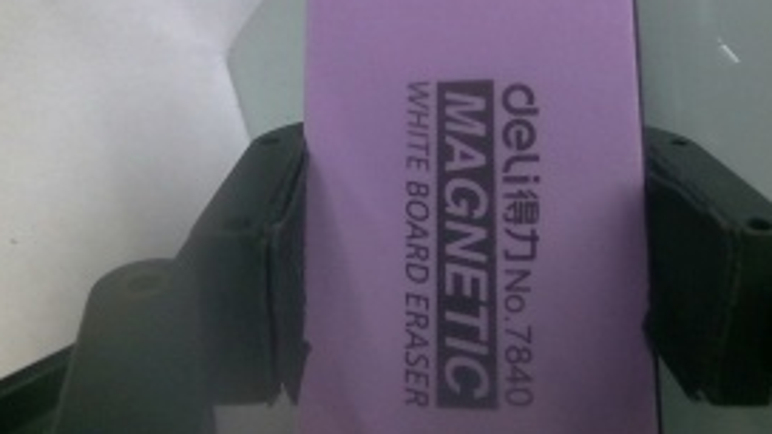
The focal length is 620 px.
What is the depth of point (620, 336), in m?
0.07
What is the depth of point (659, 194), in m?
0.08
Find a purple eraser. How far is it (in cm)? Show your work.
Location: (481, 364)
Endpoints: (310, 174), (642, 174)
Span in pixels = 642 − 310 = 332 px
Real span ≈ 4.3 cm
Distance = focal length × real span / span in pixels = 620 × 4.3 / 332 = 8.0 cm
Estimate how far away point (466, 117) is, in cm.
8.1
